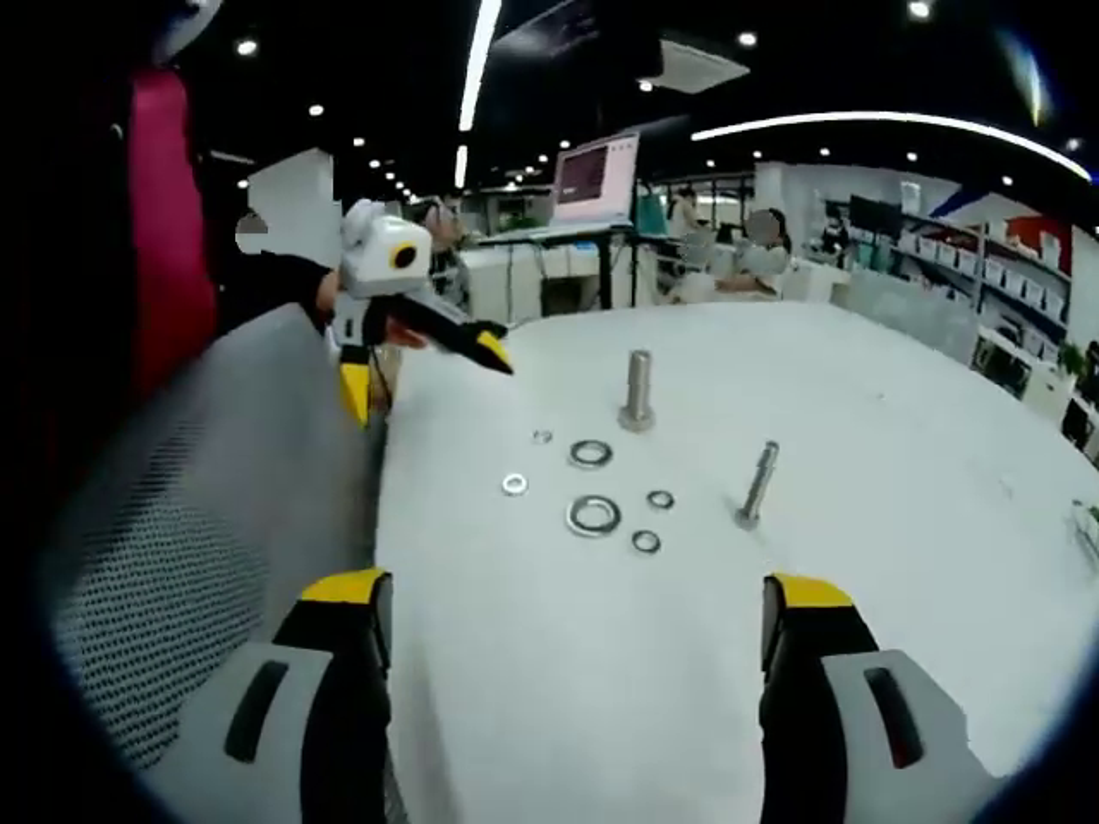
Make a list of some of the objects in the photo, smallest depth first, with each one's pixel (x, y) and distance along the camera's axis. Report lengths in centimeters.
silver metal bolt: [747, 517], 20.5 cm
metal washer: [646, 541], 22.3 cm
metal washer: [574, 522], 23.9 cm
metal washer: [661, 498], 25.6 cm
metal washer: [514, 484], 27.3 cm
silver metal bolt: [637, 416], 31.0 cm
metal washer: [579, 447], 31.3 cm
laptop: [595, 184], 77.9 cm

